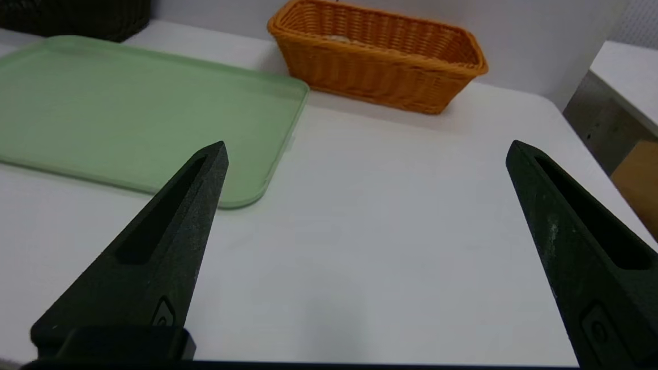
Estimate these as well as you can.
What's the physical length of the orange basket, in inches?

10.6 in

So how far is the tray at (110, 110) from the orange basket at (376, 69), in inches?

12.7 in

